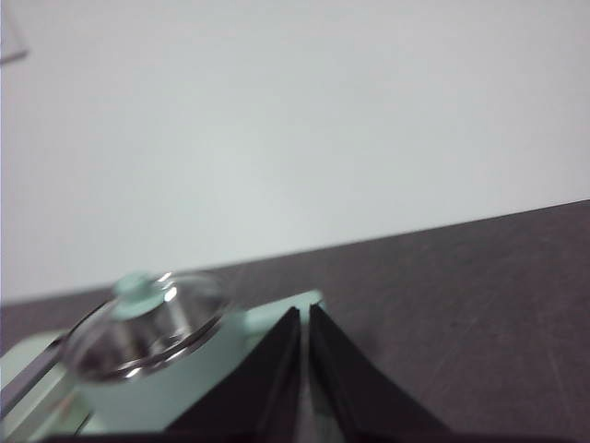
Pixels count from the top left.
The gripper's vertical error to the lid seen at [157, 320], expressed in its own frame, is 157 mm down.
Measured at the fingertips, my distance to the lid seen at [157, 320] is 307 mm.
